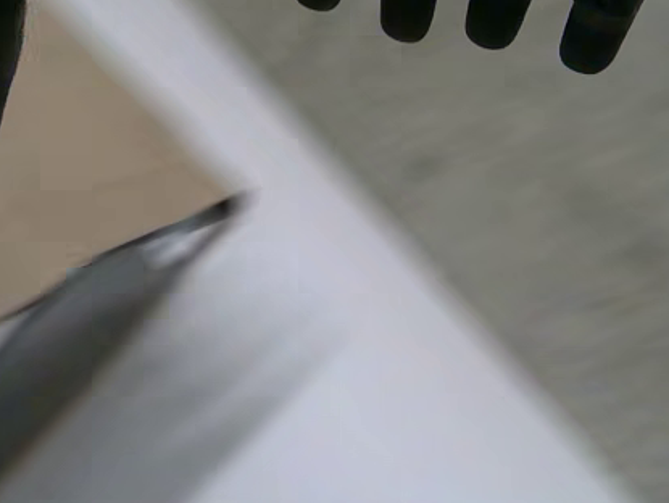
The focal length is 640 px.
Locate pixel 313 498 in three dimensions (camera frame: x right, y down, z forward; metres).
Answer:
(-0.011, 0.127, 0.324)

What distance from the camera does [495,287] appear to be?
62.2 cm

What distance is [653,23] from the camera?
521 millimetres

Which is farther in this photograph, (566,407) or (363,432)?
(566,407)

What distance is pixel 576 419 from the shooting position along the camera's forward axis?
2.049ft

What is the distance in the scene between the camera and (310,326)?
429 mm

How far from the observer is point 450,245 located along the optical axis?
24.79 inches

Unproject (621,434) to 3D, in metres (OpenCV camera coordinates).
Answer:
(0.270, 0.173, 0.612)

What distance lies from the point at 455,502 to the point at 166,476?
8.52 inches

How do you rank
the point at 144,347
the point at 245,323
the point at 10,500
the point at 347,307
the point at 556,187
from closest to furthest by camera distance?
the point at 10,500
the point at 144,347
the point at 245,323
the point at 347,307
the point at 556,187

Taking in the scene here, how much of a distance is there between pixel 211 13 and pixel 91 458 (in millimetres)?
534

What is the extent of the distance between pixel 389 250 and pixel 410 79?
0.162 metres

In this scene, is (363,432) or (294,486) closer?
(294,486)

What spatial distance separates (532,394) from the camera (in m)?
0.631

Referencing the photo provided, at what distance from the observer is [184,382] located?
0.312 meters

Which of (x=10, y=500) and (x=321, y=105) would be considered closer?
(x=10, y=500)

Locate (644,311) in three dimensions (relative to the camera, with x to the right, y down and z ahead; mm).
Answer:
(273, 54, 577)

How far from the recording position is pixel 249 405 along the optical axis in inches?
13.12

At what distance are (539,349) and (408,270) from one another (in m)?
0.146

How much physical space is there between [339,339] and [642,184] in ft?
0.991

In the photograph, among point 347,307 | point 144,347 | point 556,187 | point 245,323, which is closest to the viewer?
point 144,347

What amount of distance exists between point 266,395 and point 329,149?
357mm

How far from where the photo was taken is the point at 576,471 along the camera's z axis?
23.02 inches
